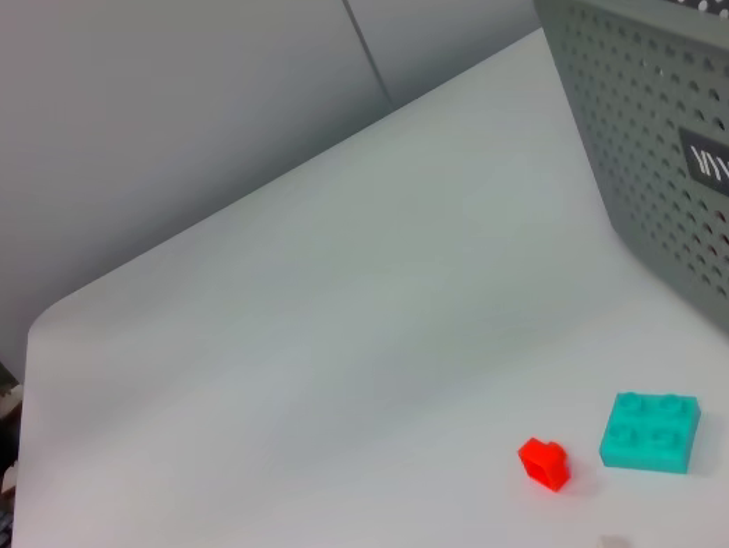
### Determine whether the spot at pixel (421, 485) is located at a distance greater than 61 centimeters from the camera. Yes or no?
No.

### Give me the range from the camera to the spot at pixel (77, 544). Tell me briefly.
I'd say 43.8 centimeters.

### Check whether the spot at pixel (696, 417) lies at a greater depth than the spot at pixel (640, 241). Yes or no?
No.

### Camera distance of the spot at pixel (611, 126)? Tell me briefly.
Its depth is about 34.8 centimeters.

